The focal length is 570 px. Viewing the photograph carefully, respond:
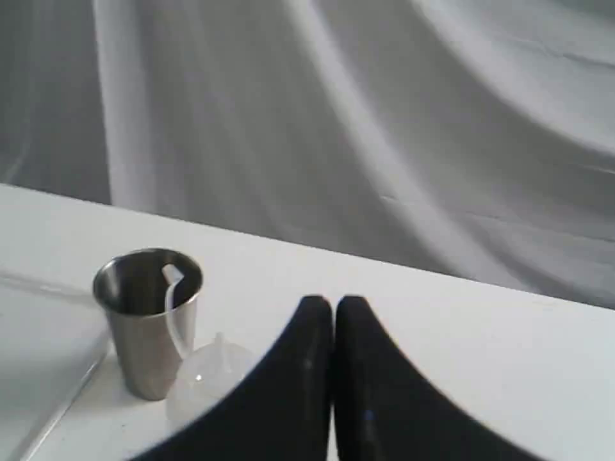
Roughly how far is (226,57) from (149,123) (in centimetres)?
25.2

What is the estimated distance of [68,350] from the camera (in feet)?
1.917

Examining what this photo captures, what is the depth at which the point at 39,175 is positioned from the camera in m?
1.414

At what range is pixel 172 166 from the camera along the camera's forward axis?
135.6cm

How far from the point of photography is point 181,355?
53.5 cm

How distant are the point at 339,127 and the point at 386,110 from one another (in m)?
0.107

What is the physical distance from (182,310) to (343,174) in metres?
0.851

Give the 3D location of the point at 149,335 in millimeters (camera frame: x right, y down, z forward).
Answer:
(-133, 88, 491)

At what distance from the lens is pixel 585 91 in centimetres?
116.5

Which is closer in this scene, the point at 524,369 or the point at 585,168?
the point at 524,369

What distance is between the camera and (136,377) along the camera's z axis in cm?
53.1

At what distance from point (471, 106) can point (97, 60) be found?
79.3 cm

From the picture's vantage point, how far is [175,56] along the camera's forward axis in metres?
1.204

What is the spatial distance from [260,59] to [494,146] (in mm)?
541

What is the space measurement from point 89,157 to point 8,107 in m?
0.202

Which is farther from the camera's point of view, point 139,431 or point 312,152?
point 312,152

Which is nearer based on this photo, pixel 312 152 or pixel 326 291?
pixel 326 291

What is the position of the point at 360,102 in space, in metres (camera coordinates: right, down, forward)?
(0.112, -0.273, 1.208)

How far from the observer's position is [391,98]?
120.6cm

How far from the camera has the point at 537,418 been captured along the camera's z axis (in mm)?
575

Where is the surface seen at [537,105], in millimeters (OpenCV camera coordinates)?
(484, -264, 1190)
